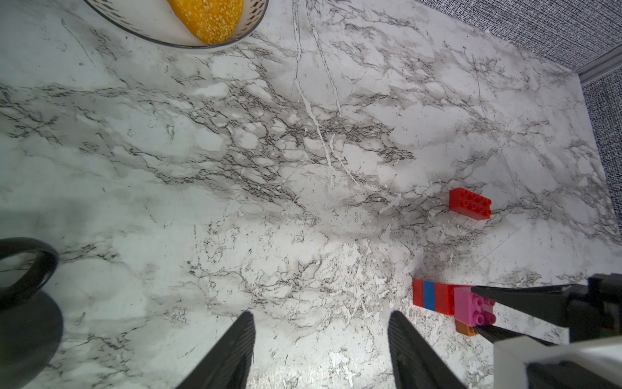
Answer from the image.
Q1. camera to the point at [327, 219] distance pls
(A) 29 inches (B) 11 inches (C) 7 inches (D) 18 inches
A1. (B) 11 inches

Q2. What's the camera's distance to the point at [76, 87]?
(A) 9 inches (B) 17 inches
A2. (A) 9 inches

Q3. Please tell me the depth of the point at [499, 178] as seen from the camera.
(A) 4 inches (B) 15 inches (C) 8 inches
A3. (B) 15 inches

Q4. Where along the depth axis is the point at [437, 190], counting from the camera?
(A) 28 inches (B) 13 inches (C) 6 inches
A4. (B) 13 inches

